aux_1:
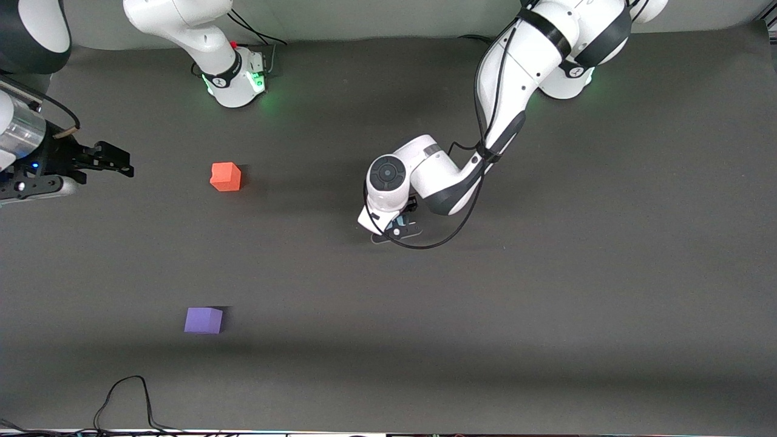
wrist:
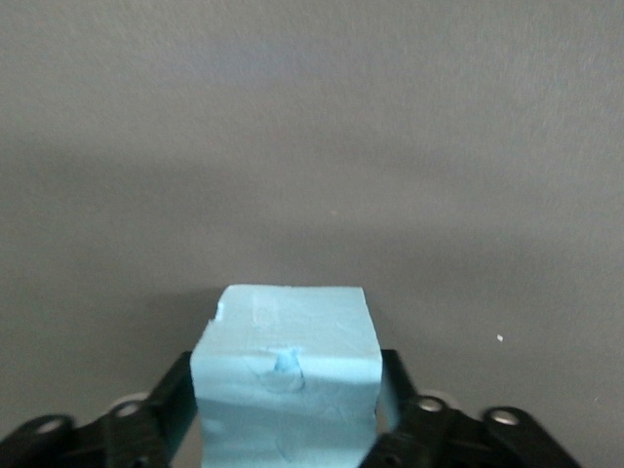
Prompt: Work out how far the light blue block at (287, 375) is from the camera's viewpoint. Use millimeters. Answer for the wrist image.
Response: 124 millimeters

